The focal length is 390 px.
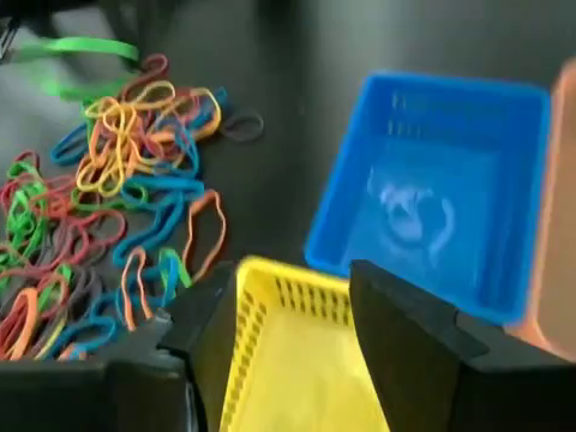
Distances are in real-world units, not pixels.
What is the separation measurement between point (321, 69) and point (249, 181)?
0.450 feet

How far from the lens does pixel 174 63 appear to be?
16.42 inches

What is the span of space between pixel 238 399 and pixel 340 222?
13.3 cm

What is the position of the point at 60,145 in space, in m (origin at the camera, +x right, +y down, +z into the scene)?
(-0.236, -0.073, 0.384)

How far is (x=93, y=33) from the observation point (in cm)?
47.5

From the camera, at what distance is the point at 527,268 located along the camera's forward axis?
205 millimetres

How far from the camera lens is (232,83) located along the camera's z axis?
387 millimetres

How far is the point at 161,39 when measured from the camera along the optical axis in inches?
17.45

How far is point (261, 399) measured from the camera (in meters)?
0.247

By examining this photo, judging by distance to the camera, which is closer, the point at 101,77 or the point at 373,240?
the point at 373,240

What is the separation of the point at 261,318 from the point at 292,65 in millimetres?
251

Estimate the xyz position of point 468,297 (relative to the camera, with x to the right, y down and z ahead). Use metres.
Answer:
(0.113, 0.051, 0.256)

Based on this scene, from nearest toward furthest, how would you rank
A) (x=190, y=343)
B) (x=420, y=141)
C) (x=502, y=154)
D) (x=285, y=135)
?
(x=190, y=343) < (x=502, y=154) < (x=420, y=141) < (x=285, y=135)

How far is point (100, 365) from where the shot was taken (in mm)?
35

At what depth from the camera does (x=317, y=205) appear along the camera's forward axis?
0.309m

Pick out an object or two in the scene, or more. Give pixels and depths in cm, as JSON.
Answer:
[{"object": "blue basket", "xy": [432, 205], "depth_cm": 29.0}]

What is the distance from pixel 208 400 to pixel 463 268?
0.232 metres

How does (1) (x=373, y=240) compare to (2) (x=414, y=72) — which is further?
(2) (x=414, y=72)
